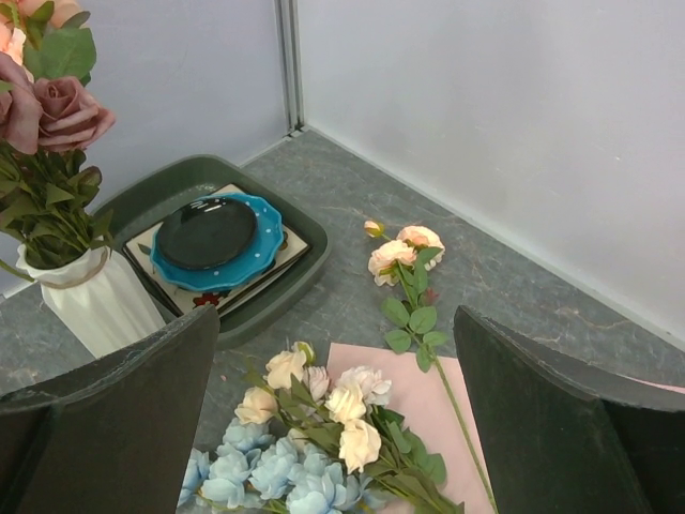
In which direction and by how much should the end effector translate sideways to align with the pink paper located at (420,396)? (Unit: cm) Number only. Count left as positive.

-10.3

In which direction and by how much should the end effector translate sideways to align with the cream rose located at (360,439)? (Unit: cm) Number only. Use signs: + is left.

-2.2

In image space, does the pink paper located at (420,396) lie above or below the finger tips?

below

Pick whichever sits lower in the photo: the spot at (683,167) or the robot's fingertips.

the robot's fingertips

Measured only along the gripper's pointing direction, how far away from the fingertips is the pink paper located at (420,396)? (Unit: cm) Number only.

12.7

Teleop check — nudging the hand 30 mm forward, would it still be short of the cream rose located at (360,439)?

yes

